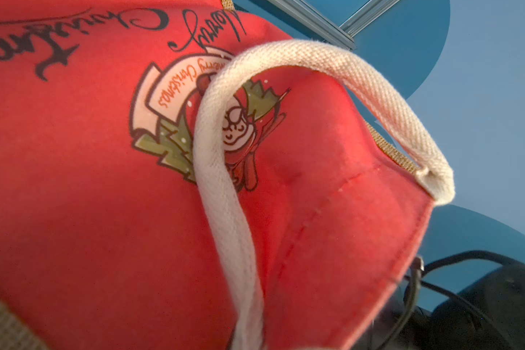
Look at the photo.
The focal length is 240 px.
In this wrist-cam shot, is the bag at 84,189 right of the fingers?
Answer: No
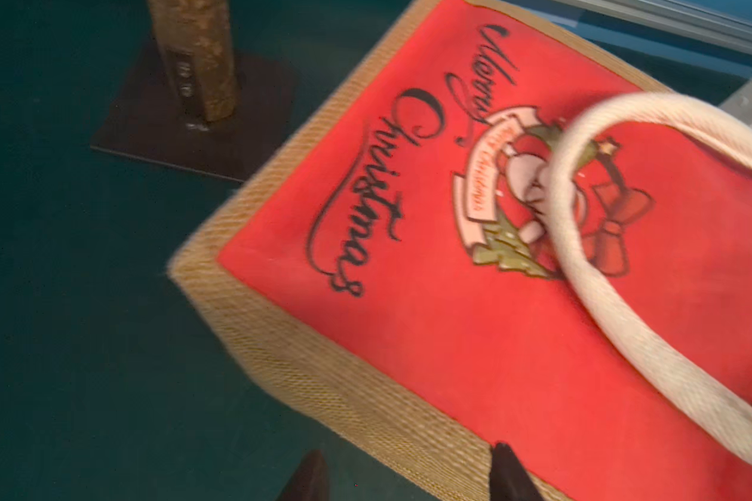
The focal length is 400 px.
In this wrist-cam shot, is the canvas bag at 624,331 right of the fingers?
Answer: Yes
